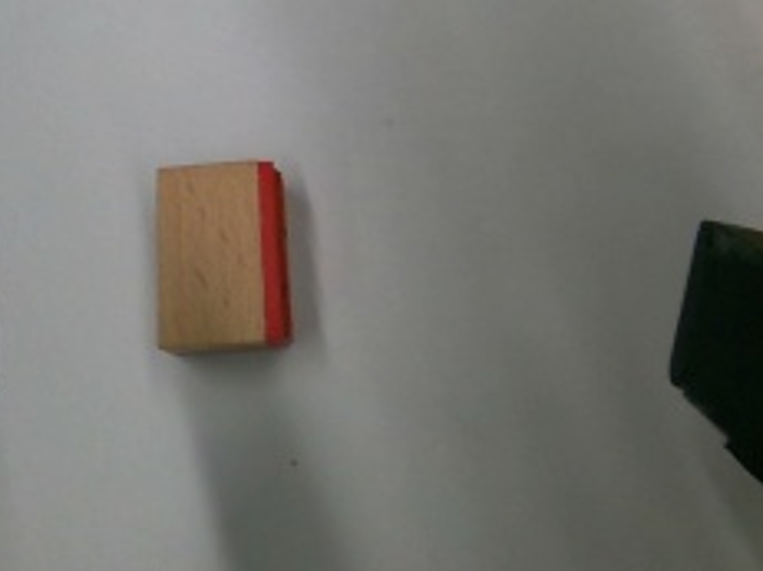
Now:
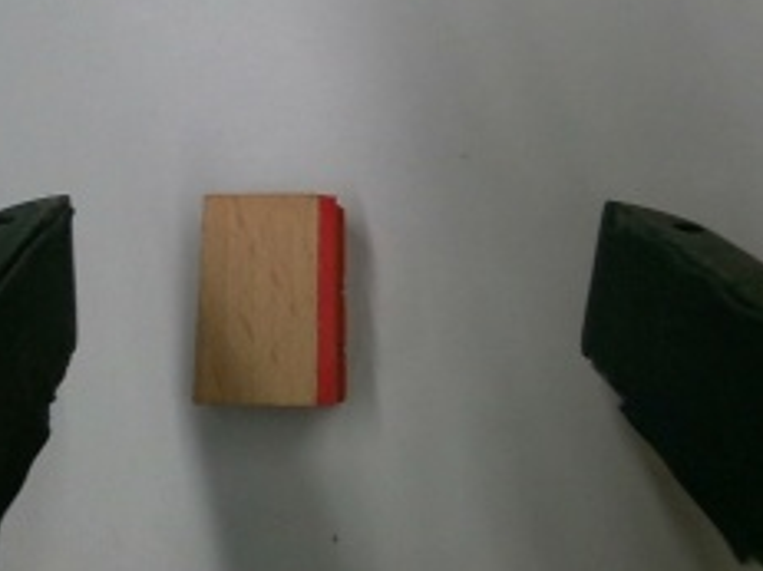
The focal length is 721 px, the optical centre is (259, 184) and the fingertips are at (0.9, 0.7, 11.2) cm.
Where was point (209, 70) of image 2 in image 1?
[157, 63]
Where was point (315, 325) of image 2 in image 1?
[261, 272]
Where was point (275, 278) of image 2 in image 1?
[223, 235]
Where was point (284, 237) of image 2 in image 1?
[229, 200]
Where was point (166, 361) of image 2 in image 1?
[134, 318]
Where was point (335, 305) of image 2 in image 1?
[277, 254]
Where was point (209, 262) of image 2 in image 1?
[165, 226]
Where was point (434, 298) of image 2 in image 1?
[368, 245]
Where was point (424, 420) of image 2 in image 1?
[366, 351]
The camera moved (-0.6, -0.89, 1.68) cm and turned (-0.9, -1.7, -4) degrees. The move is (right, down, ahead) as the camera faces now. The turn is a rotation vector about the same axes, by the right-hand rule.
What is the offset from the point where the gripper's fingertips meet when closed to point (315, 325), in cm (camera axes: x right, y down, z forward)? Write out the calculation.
Match in image 1: (261, 272)
Lens distortion: small
Corrected for the turn = (261, 272) rotated by (0.9, 1.7, 4) degrees = (277, 261)
Parallax in y = 261 − 325 = -64 px
Pixels from centre = 261 − 184 = 77 px
Depth = (focal length × move down − pixels from centre × move ahead) / parallax = (721 × (-0.89) − 77 × 1.68) / (-64) = (-641.69 − 129.36) / (-64) = -771.05 / (-64) = 12.0 cm
Right of the camera = (x − centre x) × depth / focal length = (315 − 259) × 12.0 / 721 = 0.9 cm
Down from the camera = (y − centre y) × depth / focal length = (325 − 184) × 12.0 / 721 = 2.3 cm
Offset = (right, down, depth) − fingertips = (0.9, 2.3, 12.0) − (0.9, 0.7, 11.2) = (0.0, 1.6, 0.8) cm
If I closed now, would that point be between the fingertips? no
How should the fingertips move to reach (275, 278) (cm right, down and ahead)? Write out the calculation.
Match in image 1: (223, 235)
Lens distortion: small
Corrected for the turn = (223, 235) rotated by (0.9, 1.7, 4) degrees = (241, 222)
Parallax in y = 222 − 278 = -56 px
Pixels from centre = 222 − 184 = 38 px
Depth = (focal length × move down − pixels from centre × move ahead) / parallax = (721 × (-0.89) − 38 × 1.68) / (-56) = (-641.69 − 63.84) / (-56) = -705.53 / (-56) = 12.6 cm
Right of the camera = (x − centre x) × depth / focal length = (275 − 259) × 12.6 / 721 = 0.3 cm
Down from the camera = (y − centre y) × depth / focal length = (278 − 184) × 12.6 / 721 = 1.6 cm
Offset = (right, down, depth) − fingertips = (0.3, 1.6, 12.6) − (0.9, 0.7, 11.2) = (-0.6, 0.9, 1.4) cm
If I closed now, would that point be between the fingertips? maybe
